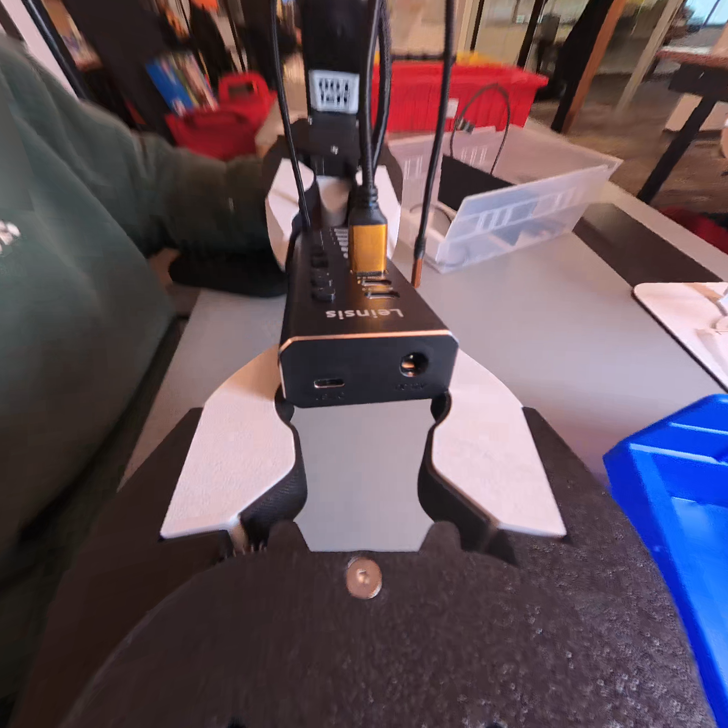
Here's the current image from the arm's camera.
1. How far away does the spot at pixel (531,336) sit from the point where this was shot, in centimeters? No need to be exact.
Around 34 cm
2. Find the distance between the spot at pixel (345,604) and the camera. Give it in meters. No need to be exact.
Around 0.05 m
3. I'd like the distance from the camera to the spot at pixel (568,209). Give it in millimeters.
Around 444 mm
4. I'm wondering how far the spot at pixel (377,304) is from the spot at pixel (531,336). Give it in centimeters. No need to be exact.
Around 30 cm
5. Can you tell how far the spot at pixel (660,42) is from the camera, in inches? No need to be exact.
Around 151 in
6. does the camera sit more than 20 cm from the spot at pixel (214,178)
Yes
